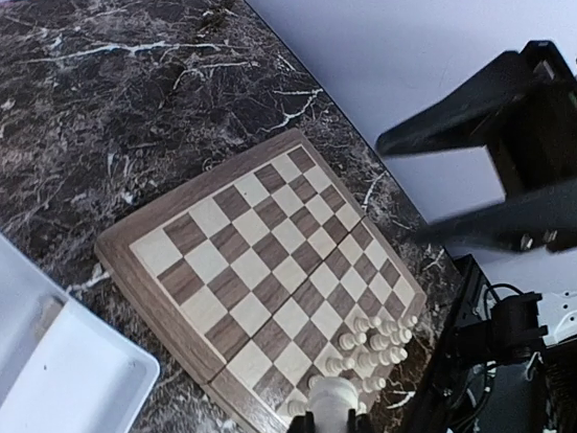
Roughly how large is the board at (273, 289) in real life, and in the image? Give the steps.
Actual span: about 21.0 cm
Endpoints: (188, 182), (327, 357)
Span in pixels = sqrt((327 - 188)^2 + (357 - 182)^2) = 223 px
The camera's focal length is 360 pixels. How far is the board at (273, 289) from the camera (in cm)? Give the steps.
Depth = focal length * actual span / span in pixels = 360 * 21.0 / 223 = 33.9 cm
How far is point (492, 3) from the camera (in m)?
0.424
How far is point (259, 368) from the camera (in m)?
0.283
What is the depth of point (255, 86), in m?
0.463
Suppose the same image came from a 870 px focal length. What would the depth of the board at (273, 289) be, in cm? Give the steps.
Depth = focal length * actual span / span in pixels = 870 * 21.0 / 223 = 81.9 cm
